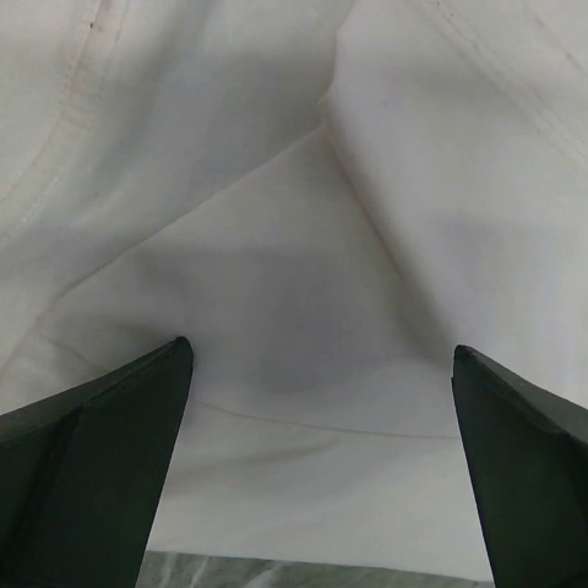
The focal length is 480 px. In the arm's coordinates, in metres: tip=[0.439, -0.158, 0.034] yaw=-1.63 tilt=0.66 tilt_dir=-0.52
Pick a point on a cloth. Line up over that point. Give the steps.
Cloth: pixel (505, 180)
Where the gripper would land: (305, 333)
Gap right in the image ≈ 0.072 m
Gap up in the image ≈ 0.051 m
Image right, in the arm's axes = (cos(yaw), sin(yaw)) = (cos(-1.63), sin(-1.63)) = (-0.059, -0.998)
Image up, in the arm's axes = (-sin(yaw), cos(yaw)) = (0.998, -0.059)
Move = gap right × image right + gap up × image up = 0.072 × (-0.059, -0.998) + 0.051 × (0.998, -0.059) = (0.047, -0.075) m
Target = tip + move = (0.439, -0.158) + (0.047, -0.075) = (0.486, -0.233) m
Distance to move = √(0.047² + (-0.075)²) = 0.089 m
Lined up before the move (within 0.02 m)? 0.089 ≥ 0.02, so no
